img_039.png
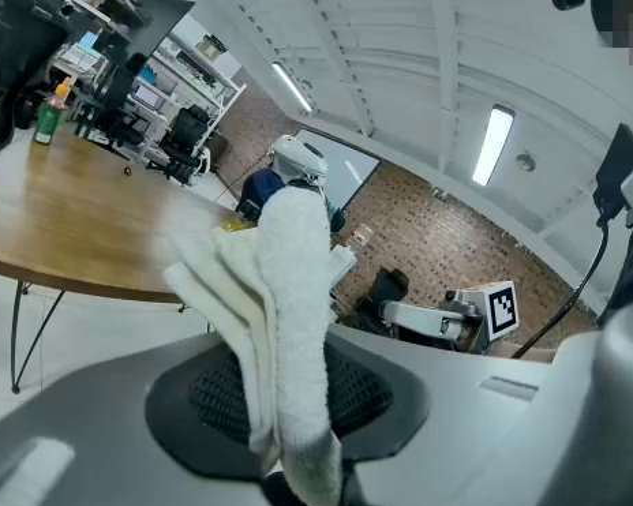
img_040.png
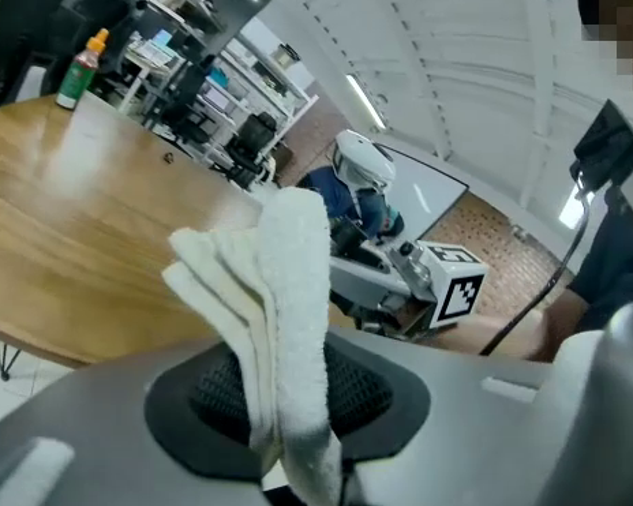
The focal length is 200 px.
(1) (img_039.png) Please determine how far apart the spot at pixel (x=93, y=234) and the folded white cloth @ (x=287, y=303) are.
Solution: Roughly 430 mm.
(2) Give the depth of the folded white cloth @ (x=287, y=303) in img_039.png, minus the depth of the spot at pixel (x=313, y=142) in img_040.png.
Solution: -4284 mm.
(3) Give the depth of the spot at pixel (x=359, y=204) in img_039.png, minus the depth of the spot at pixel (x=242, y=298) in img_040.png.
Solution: 3274 mm.
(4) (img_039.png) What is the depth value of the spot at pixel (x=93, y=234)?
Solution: Roughly 252 mm.
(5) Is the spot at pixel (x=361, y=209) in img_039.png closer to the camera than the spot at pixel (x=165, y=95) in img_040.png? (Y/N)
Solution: N.
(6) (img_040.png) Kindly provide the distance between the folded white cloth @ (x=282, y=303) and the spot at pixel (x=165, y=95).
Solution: Roughly 2227 mm.
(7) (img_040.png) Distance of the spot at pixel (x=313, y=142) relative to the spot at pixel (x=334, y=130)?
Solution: Roughly 582 mm.
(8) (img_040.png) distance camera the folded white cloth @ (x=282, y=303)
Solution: Roughly 95 mm.
